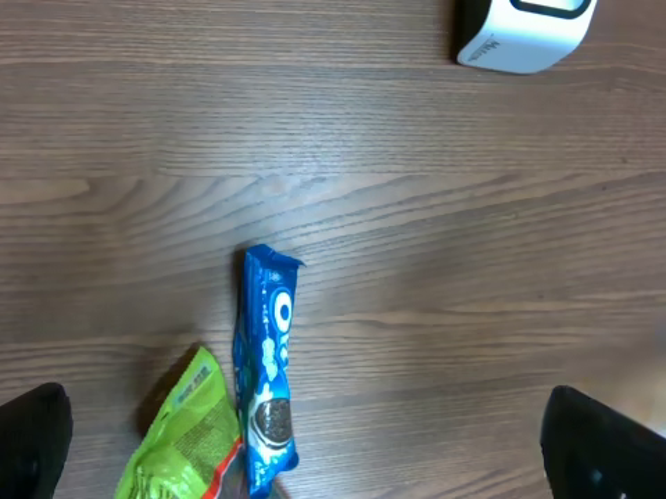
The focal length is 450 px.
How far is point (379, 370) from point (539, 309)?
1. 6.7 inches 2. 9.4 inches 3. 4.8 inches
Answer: 1
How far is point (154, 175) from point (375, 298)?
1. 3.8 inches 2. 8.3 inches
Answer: 2
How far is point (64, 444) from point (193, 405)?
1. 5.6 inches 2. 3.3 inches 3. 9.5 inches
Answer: 3
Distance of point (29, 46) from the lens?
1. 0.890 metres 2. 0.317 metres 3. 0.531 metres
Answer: 2
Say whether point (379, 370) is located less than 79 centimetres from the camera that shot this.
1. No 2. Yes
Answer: 2
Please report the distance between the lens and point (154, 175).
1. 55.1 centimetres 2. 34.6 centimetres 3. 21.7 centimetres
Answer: 2
